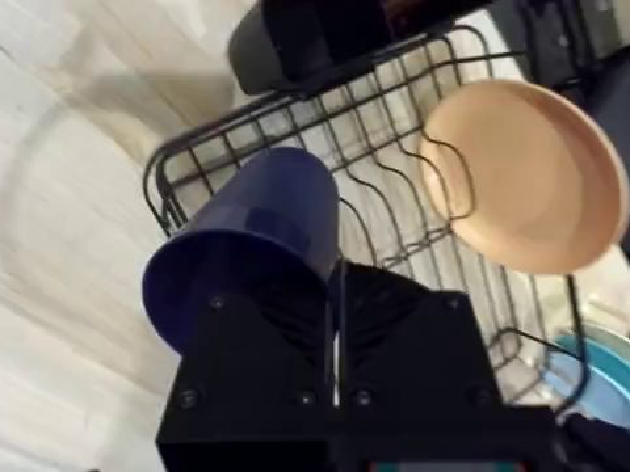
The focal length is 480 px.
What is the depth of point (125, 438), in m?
0.399
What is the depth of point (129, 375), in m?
0.388
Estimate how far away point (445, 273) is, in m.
0.505
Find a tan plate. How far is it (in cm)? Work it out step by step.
Location: (532, 177)
Edges: (461, 88), (588, 264)
Span in the image = √((588 - 461)² + (264 - 88)²) = 217 px
Physical span ≈ 17.3 cm
Depth = focal length × physical span / span in the image = 480 × 17.3 / 217 = 38.3 cm
